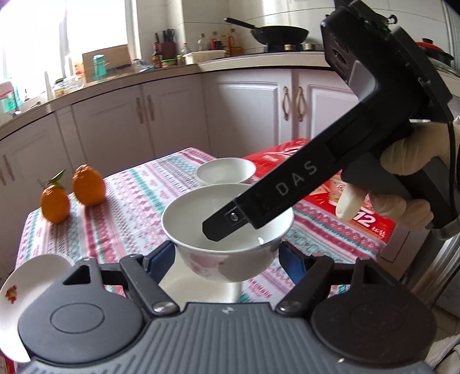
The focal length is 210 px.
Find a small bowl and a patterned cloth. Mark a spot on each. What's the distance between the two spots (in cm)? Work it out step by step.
Small bowl: pixel (229, 169), depth ≈ 43.1 cm
Patterned cloth: pixel (115, 229), depth ≈ 34.7 cm
Offset across the image ≈ 23.4 cm
Depth offset = 43.1 - 34.7 = 8.4 cm
Distance = sqrt(offset across the image^2 + depth offset^2) = sqrt(23.4^2 + 8.4^2) = 24.9 cm
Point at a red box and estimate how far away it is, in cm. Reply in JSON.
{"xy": [326, 195], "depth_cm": 40.9}
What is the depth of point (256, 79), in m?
0.85
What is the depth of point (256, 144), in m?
1.03
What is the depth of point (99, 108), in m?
0.85
